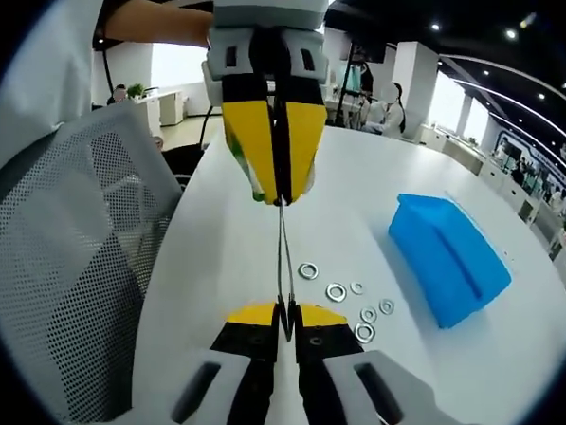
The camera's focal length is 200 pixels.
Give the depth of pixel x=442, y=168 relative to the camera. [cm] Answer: around 55.4 cm
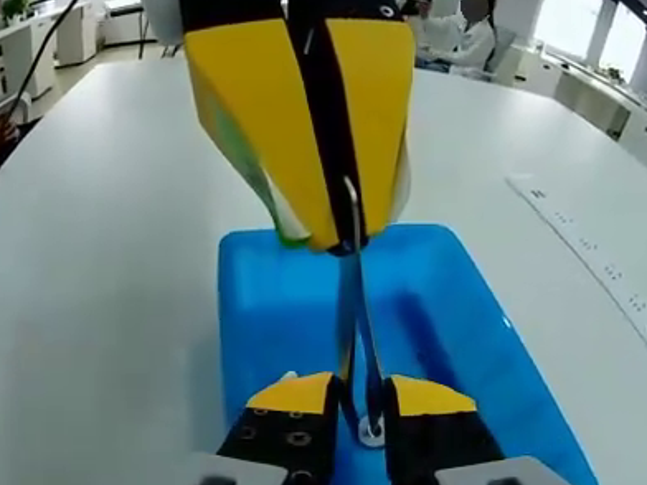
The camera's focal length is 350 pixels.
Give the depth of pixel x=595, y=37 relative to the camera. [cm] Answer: around 335.6 cm
